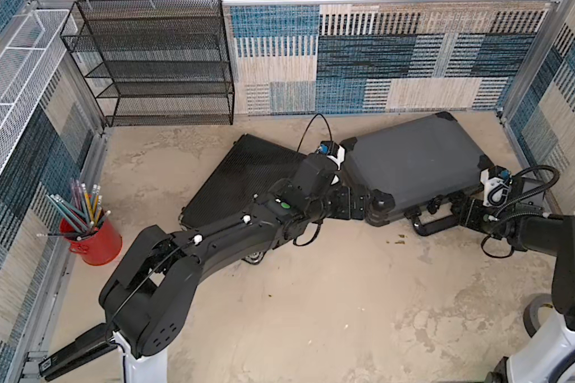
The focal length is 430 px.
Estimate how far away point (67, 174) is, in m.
1.107
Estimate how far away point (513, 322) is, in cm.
86.3
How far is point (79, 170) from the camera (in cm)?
116.8
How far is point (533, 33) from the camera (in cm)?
107.1
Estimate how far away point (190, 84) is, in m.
1.175
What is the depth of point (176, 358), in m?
0.829
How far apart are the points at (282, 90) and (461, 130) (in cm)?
48.9
